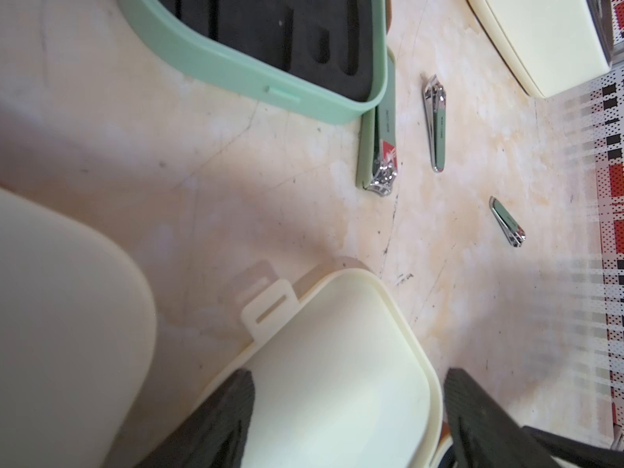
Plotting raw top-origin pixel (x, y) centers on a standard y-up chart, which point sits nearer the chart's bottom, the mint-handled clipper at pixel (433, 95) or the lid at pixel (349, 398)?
The mint-handled clipper
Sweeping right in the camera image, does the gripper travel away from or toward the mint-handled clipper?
Toward
